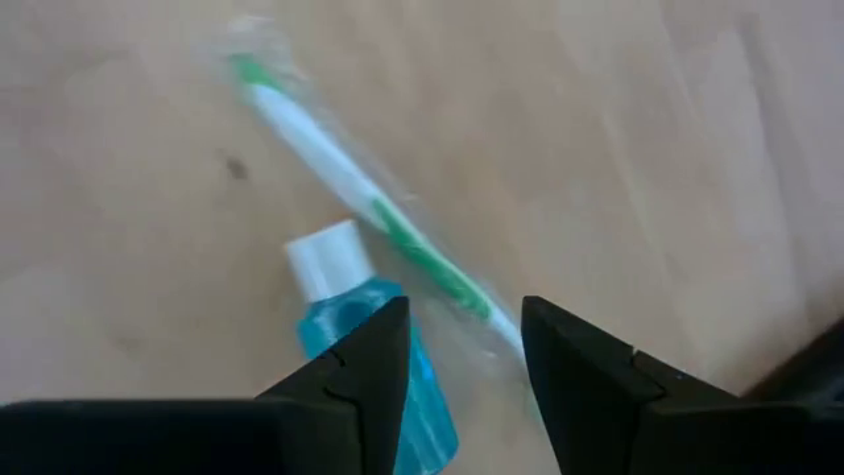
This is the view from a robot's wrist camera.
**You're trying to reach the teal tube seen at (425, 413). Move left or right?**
left

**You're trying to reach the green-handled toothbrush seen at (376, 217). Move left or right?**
left

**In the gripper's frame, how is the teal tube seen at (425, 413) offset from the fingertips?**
left by 1.0 cm, down by 5.2 cm, forward by 2.1 cm

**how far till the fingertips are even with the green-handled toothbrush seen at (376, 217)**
4.5 cm

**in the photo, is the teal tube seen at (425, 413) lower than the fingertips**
yes

